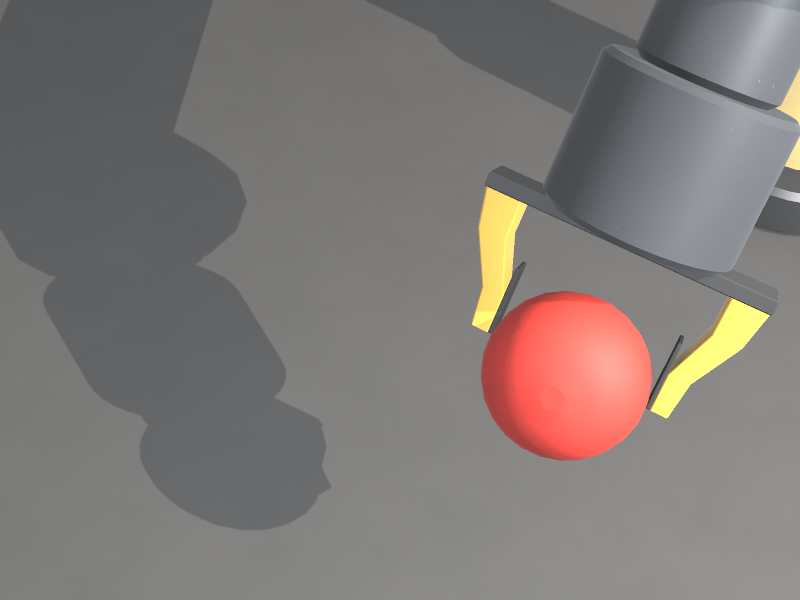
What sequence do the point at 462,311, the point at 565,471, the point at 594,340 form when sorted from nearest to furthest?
the point at 594,340
the point at 565,471
the point at 462,311

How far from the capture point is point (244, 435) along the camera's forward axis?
61.4 centimetres

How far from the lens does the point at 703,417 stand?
25.89 inches

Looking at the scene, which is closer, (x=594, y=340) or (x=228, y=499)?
(x=594, y=340)

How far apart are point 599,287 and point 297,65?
0.276 m

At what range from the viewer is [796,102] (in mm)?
725

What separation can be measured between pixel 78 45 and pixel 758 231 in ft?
1.584

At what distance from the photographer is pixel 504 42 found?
0.875 metres

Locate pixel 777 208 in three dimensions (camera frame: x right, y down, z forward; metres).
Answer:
(0.244, -0.059, 0.750)

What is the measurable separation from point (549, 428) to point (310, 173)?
1.200 feet

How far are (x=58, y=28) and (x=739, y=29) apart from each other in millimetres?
573

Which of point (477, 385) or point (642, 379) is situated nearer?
point (642, 379)

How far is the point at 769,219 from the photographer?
758 millimetres

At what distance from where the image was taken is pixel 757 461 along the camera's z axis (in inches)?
25.25

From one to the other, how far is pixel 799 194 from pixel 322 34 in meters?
0.356

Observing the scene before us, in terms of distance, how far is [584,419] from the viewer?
1.403 feet

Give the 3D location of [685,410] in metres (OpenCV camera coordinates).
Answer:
(0.162, 0.063, 0.659)

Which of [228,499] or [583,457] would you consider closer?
[583,457]

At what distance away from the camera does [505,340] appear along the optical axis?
440 mm

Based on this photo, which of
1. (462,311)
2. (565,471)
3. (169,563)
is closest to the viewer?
(169,563)

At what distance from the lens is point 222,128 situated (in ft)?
2.539

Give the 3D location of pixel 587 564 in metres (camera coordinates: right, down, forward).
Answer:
(0.095, 0.133, 0.586)

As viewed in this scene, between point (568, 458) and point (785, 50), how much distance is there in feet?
0.551
